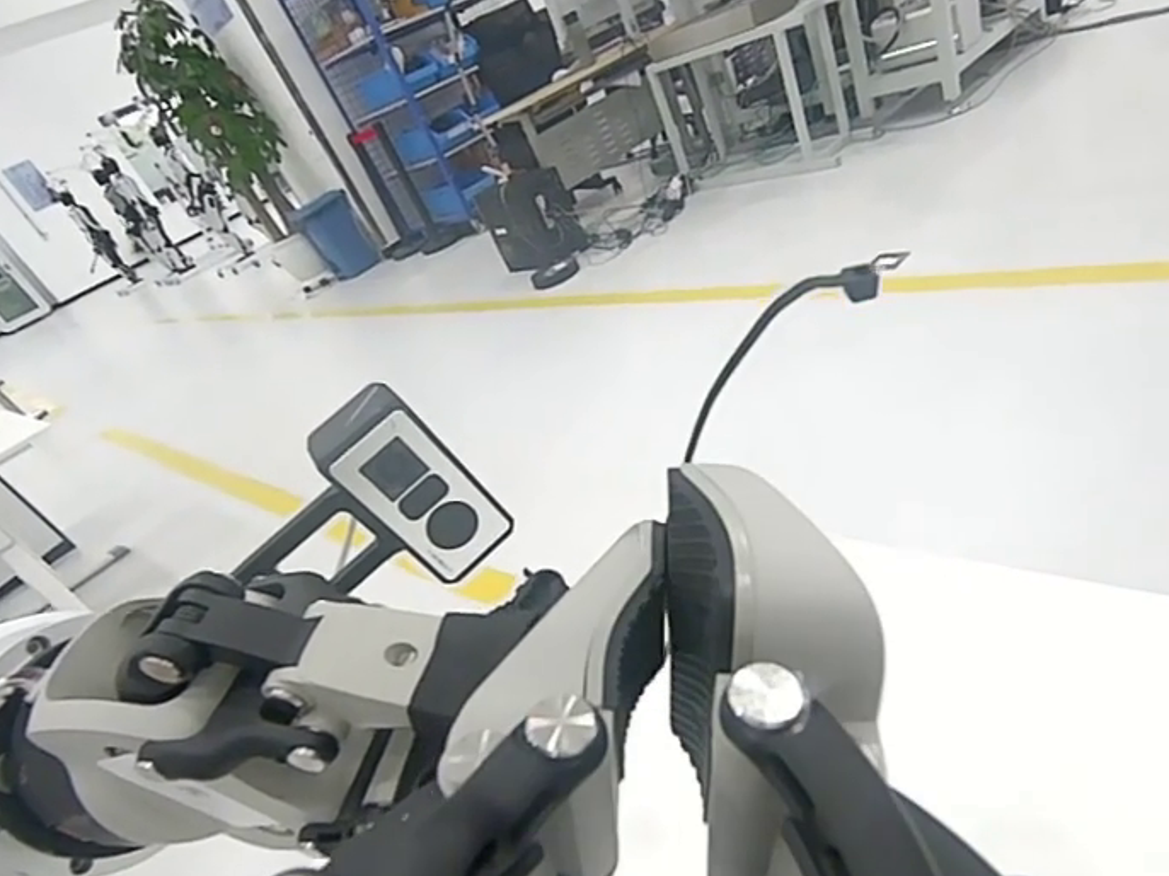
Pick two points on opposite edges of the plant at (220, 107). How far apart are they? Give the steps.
True size ≈ 52.4 cm
Edge pixels: (182, 140), (248, 85)
Size in the image = √((248 - 182)² + (140 - 85)²) = 86 px
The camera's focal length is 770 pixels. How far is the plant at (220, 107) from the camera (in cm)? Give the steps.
Depth = focal length · true size / size in the image = 770 · 52.4 / 86 = 469.2 cm
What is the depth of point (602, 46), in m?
3.899
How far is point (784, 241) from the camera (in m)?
2.970
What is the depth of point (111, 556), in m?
2.778
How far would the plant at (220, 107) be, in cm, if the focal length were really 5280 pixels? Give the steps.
Depth = focal length · true size / size in the image = 5280 · 52.4 / 86 = 3217.1 cm
